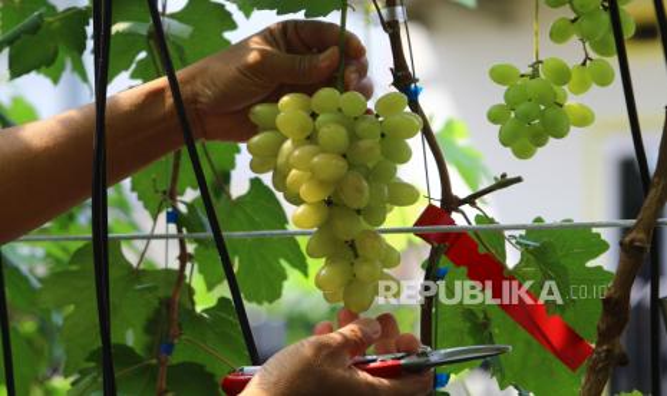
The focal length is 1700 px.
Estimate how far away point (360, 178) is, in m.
1.196
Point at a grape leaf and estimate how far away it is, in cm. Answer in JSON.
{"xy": [122, 302], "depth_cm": 161.4}
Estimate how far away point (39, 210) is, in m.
1.448
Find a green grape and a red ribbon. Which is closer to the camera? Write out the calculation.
Green grape: pixel (400, 126), depth ≈ 120.4 cm
Red ribbon: pixel (497, 279), depth ≈ 134.3 cm
Compare the depths: 120.4 < 134.3
Closer to the camera: green grape
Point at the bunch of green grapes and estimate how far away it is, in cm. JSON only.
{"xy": [340, 180], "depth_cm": 119.6}
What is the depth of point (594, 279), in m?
1.348
